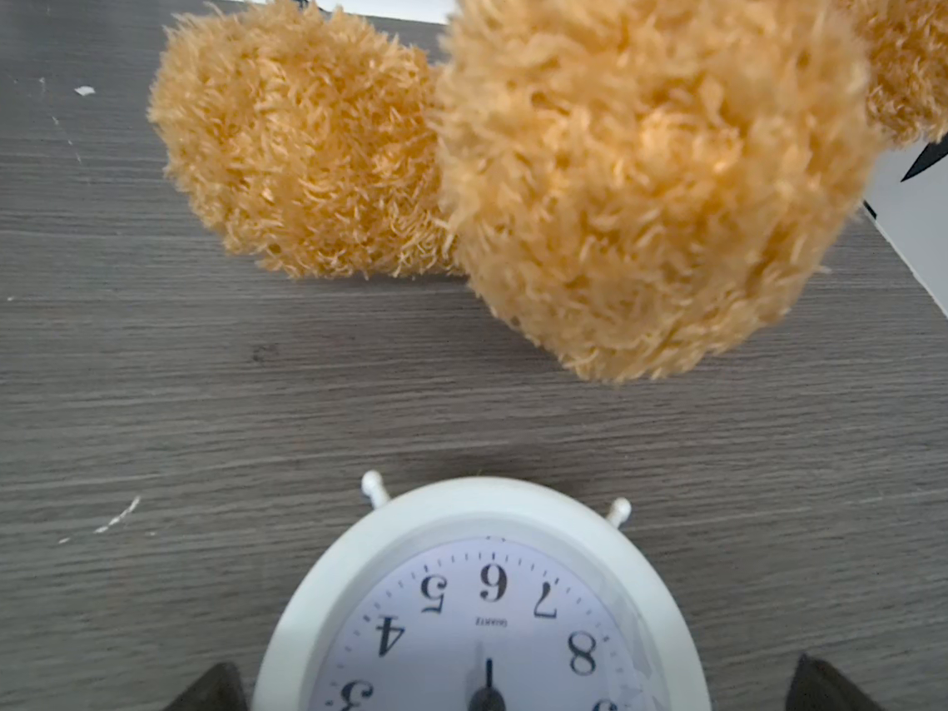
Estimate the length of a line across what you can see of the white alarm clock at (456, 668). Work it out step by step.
True size ≈ 8.3 cm
Endpoints: (260, 668), (701, 668)
Size in the image = 701 − 260 = 441 px
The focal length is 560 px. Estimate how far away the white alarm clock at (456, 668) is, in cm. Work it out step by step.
Distance = focal length × true size ÷ size in the image = 560 × 8.3 ÷ 441 = 10.5 cm
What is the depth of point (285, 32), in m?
0.149
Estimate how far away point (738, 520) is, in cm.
18.1
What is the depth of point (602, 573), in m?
0.120
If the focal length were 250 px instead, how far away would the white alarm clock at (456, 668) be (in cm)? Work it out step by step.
Distance = focal length × true size ÷ size in the image = 250 × 8.3 ÷ 441 = 4.7 cm
